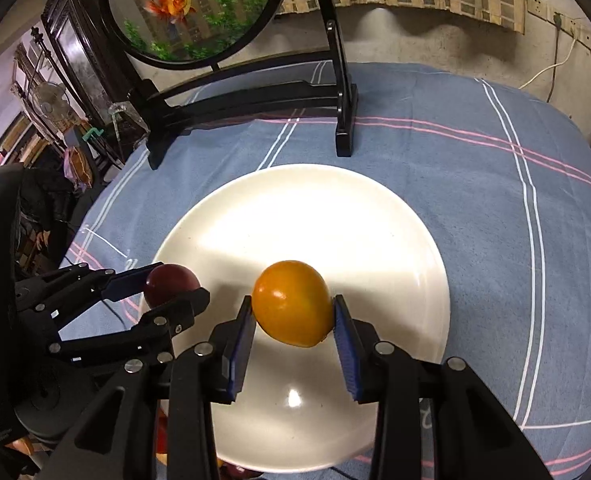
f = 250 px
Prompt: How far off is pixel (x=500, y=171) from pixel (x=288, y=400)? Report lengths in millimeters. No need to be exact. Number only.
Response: 292

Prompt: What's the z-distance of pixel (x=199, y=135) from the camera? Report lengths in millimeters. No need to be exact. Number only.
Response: 376

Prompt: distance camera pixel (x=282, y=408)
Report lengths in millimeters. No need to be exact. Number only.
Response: 148

